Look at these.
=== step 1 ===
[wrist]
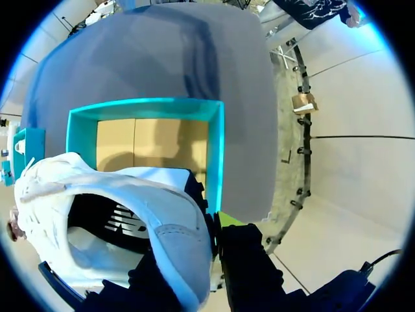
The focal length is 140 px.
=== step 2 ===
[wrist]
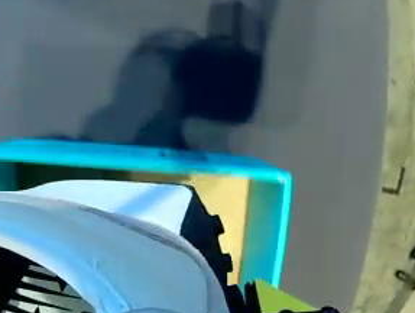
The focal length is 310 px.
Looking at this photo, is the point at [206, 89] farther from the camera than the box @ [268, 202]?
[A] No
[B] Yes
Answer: [B]
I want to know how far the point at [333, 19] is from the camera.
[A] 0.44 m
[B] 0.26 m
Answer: [A]
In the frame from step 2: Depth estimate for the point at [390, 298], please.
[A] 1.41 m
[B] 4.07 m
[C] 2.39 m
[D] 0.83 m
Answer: [A]
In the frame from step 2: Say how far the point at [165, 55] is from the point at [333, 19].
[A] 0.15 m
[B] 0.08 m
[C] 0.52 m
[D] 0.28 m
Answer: [D]
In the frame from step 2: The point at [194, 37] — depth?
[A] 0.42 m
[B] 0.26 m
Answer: [A]
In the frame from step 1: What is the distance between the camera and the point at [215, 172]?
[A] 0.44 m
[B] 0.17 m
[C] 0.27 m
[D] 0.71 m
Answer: [C]
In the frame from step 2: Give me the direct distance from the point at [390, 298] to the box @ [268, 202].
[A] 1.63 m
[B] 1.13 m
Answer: [A]
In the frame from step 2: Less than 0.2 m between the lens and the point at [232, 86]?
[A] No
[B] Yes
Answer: [A]
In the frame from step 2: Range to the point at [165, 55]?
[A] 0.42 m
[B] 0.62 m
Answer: [A]
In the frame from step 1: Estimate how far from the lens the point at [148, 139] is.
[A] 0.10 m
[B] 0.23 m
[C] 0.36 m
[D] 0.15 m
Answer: [C]
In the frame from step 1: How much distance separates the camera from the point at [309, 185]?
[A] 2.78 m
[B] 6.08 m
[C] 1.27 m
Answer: [C]
